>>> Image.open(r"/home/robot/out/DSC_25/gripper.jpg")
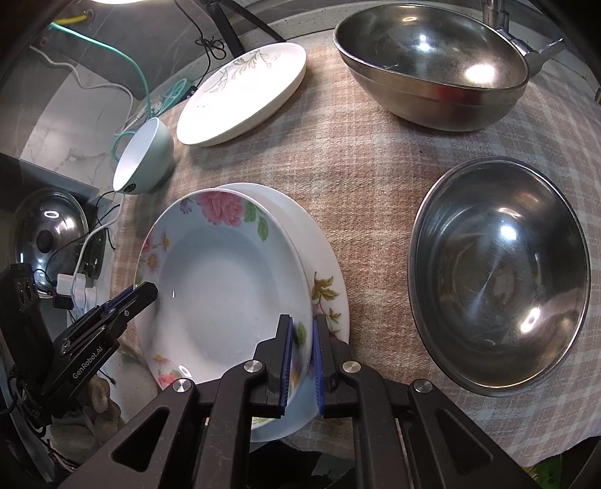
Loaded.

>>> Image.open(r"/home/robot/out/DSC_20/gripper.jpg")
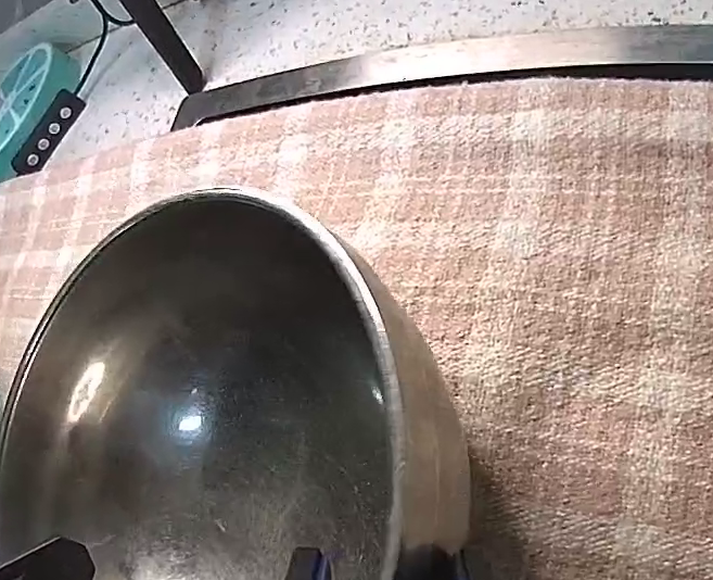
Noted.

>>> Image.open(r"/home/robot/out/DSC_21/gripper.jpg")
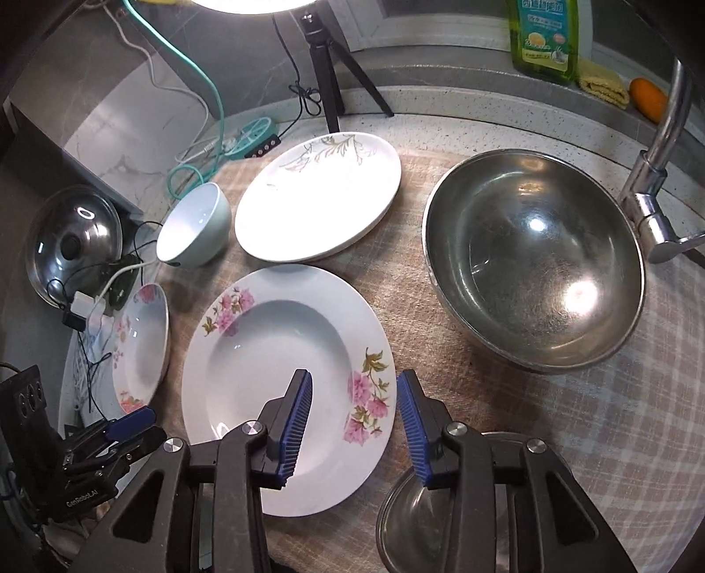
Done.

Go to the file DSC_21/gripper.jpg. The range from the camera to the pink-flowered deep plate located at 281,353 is 222 mm.
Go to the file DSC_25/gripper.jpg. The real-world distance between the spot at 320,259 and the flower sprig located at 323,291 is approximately 19 mm.
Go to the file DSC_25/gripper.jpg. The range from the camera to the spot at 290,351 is 95 mm.
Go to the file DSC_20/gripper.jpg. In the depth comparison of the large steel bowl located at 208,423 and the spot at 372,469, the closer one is the spot at 372,469.
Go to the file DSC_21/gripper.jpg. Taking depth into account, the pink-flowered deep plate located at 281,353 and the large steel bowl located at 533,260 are 209 mm apart.
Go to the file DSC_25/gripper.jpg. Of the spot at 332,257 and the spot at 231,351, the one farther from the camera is the spot at 231,351.
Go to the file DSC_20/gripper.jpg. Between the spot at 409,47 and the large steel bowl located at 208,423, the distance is 199 mm.
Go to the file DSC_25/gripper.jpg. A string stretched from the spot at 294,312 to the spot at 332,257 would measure 38 mm.
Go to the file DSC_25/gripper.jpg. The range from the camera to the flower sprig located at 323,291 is 131 mm.
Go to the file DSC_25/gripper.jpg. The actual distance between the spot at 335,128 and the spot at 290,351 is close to 172 mm.
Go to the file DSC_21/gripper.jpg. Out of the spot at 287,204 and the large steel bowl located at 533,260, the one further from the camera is the spot at 287,204.
